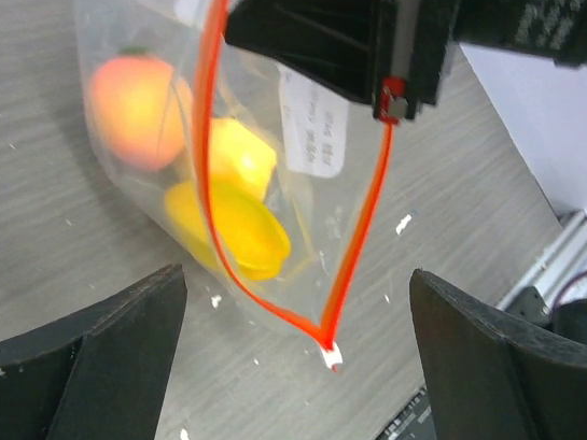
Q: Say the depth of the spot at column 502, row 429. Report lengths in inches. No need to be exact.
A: It's roughly 3in from the lens.
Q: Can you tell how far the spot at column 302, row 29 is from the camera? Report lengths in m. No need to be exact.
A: Approximately 0.17m.
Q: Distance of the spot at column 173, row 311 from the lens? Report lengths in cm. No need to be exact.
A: About 14cm from the camera.
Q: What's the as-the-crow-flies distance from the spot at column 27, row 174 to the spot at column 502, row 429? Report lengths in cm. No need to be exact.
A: Straight line: 35cm.
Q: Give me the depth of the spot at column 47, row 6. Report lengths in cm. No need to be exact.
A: It's roughly 37cm from the lens.
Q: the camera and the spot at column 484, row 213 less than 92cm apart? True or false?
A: True
